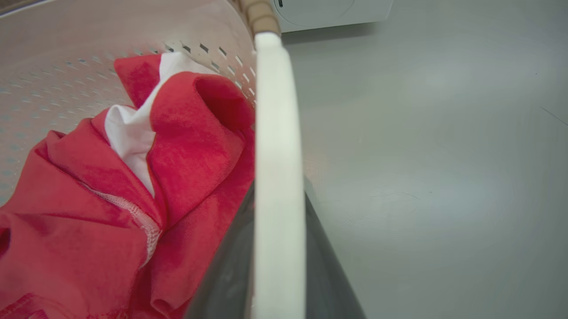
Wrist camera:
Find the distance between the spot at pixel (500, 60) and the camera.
About 17.5 cm.
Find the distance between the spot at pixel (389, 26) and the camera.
About 20.0 cm.
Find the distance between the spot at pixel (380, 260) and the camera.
About 17.0 cm.
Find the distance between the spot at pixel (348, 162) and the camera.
About 19.0 cm.
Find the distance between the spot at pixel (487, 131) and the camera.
About 16.9 cm.
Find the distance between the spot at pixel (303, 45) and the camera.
About 21.8 cm.
